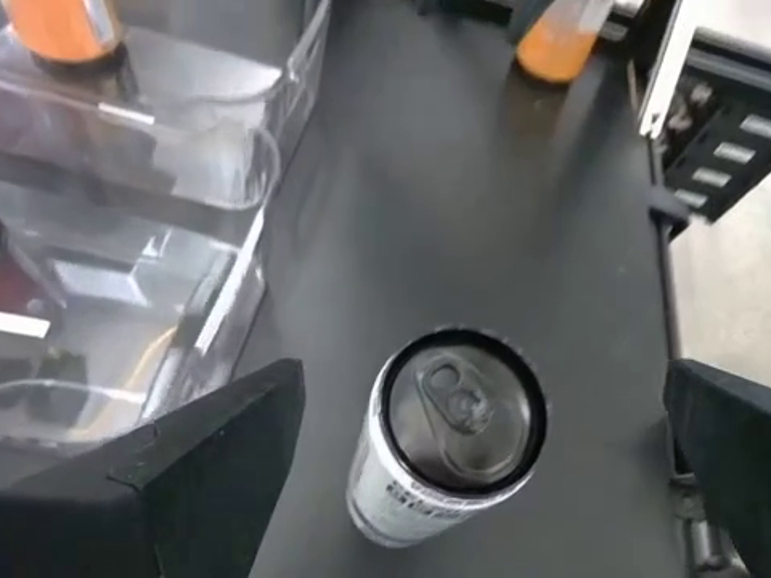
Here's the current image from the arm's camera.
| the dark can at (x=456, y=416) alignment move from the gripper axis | left: 0.5 centimeters and down: 3.7 centimeters |
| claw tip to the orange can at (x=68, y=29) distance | 41.9 centimeters |
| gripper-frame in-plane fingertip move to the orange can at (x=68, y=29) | left: 27.1 centimeters and up: 10.6 centimeters |
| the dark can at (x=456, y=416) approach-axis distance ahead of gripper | 4.4 centimeters |
